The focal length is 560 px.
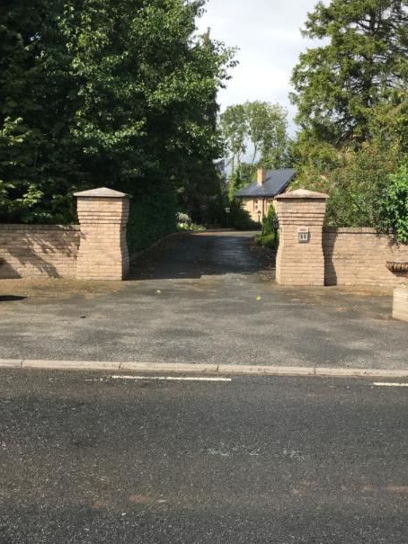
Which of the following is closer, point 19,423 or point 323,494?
point 323,494

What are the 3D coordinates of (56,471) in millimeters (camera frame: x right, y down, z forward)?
(-1159, 1564, 4519)

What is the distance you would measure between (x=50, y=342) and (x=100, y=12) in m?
11.4

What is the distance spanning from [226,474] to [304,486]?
61 centimetres

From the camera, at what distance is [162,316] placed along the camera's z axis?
10.9m

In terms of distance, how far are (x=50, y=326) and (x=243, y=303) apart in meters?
4.44

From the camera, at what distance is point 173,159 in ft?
61.7

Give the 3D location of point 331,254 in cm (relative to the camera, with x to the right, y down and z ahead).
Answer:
(352, -48, 1537)

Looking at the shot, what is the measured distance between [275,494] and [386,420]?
78.2 inches

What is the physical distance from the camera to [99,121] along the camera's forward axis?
15969 mm

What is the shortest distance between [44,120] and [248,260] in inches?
366

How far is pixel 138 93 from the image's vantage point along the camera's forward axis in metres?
16.5

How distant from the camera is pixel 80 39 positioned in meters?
15.5

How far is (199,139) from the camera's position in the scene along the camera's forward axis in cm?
1777

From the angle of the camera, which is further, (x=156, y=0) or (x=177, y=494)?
(x=156, y=0)

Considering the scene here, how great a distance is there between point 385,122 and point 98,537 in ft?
99.5

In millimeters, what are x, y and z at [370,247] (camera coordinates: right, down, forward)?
(4592, -673, 15271)

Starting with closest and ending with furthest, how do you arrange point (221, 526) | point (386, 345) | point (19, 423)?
point (221, 526) < point (19, 423) < point (386, 345)

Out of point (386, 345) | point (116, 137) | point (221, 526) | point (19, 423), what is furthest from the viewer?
point (116, 137)

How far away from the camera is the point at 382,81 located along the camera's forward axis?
34.0m

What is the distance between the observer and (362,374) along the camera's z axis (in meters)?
7.38

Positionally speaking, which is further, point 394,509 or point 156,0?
point 156,0

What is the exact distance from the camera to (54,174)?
16.3 meters
